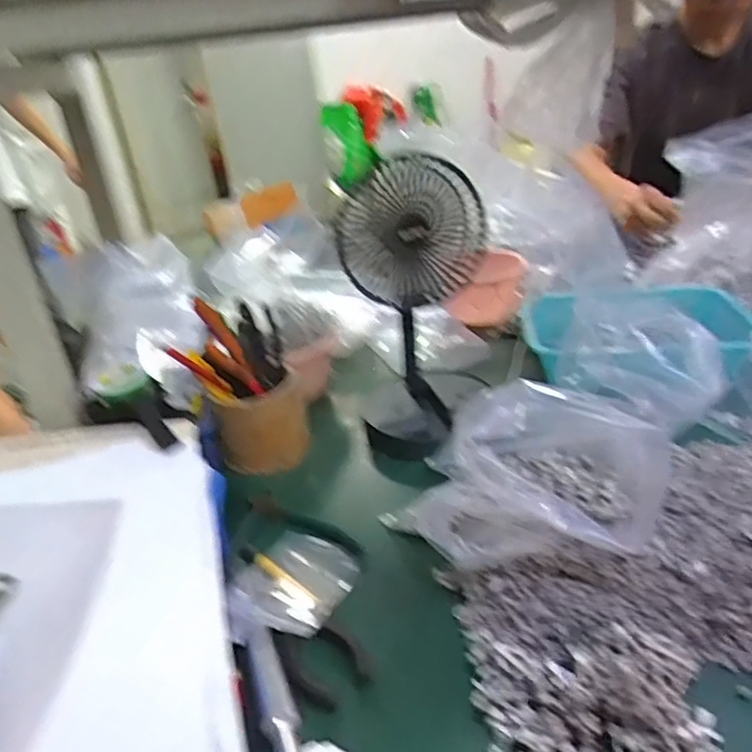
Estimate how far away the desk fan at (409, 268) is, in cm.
64.9
